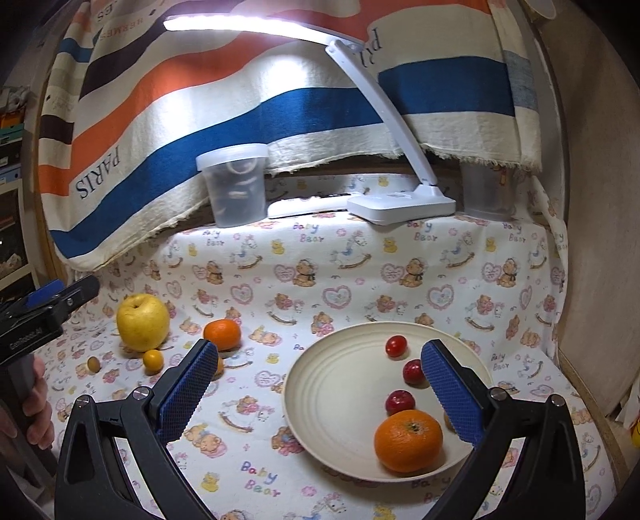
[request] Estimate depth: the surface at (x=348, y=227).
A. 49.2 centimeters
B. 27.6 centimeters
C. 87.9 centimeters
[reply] B.
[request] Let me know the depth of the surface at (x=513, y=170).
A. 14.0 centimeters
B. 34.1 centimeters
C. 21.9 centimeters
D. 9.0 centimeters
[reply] C.
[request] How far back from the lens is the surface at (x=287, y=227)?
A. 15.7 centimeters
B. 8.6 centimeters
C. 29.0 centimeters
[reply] C.
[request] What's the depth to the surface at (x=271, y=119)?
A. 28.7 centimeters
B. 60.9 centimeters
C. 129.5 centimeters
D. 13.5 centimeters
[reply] A.
